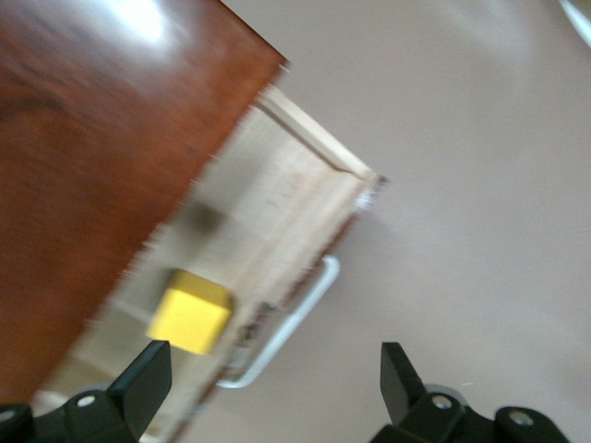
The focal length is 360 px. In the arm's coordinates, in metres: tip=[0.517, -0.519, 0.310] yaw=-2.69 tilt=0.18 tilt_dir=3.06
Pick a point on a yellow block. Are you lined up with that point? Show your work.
Yellow block: pixel (194, 313)
Where the gripper would land: (256, 255)
Gap right in the picture ≈ -0.056 m
Gap up in the picture ≈ -0.035 m
Picture right, in the arm's axes = (cos(yaw), sin(yaw)) = (cos(-2.69), sin(-2.69)) = (-0.900, -0.436)
Picture up, in the arm's axes = (-sin(yaw), cos(yaw)) = (0.436, -0.900)
Move = gap right × picture right + gap up × picture up = -0.056 × (-0.900, -0.436) + (-0.035) × (0.436, -0.900) = (0.035, 0.056) m
Goal = tip + move = (0.517, -0.519) + (0.035, 0.056) = (0.552, -0.463) m
Length of the move = √(0.035² + 0.056²) = 0.066 m
Lined up (within 0.02 m)? 0.066 ≥ 0.02, so no
